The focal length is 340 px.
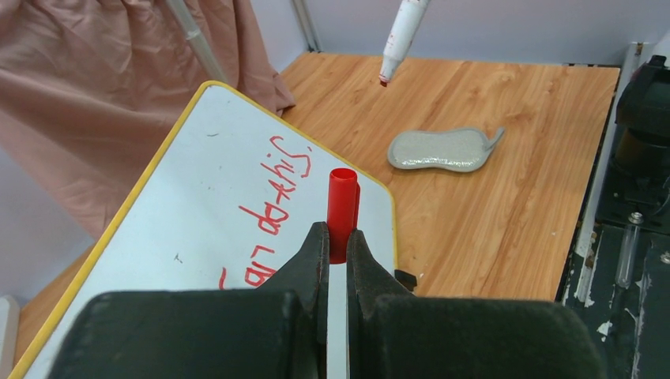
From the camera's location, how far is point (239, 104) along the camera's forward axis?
376mm

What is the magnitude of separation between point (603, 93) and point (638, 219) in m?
0.255

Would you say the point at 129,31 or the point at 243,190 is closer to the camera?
the point at 243,190

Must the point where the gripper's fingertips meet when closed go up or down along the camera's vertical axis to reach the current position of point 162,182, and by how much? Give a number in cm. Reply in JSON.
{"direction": "up", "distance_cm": 2.7}

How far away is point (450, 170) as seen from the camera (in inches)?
20.10

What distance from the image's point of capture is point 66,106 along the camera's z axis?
33.7cm

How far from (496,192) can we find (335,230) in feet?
1.291

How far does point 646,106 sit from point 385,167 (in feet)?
1.061

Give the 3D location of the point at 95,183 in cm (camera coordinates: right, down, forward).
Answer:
(-26.3, -1.0, 36.1)

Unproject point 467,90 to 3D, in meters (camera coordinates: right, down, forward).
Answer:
(0.234, -0.191, 0.631)

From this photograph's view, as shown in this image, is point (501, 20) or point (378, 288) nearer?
point (378, 288)

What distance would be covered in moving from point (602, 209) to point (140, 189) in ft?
1.596

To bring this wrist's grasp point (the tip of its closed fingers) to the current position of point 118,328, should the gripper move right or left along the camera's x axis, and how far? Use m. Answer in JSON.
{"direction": "left", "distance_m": 0.020}

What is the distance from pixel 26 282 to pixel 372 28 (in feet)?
2.902

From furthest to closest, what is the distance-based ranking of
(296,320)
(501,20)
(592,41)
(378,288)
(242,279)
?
(501,20), (592,41), (242,279), (378,288), (296,320)

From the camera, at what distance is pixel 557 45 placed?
66.3 cm

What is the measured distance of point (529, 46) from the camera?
69.0 centimetres

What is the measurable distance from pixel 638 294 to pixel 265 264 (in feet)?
1.201

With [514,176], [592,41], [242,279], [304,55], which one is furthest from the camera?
[304,55]

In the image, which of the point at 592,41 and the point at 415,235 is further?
the point at 592,41

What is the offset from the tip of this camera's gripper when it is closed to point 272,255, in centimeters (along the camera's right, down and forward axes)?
(-5.9, 3.7, 15.2)

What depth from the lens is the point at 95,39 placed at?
0.349m

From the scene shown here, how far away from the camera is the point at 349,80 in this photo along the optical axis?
0.772 meters

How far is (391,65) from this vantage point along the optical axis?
0.387ft

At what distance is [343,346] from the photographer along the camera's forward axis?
0.975ft

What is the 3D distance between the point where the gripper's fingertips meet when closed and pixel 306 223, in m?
0.200

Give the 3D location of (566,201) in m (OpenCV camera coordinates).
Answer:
(0.285, 0.011, 0.426)
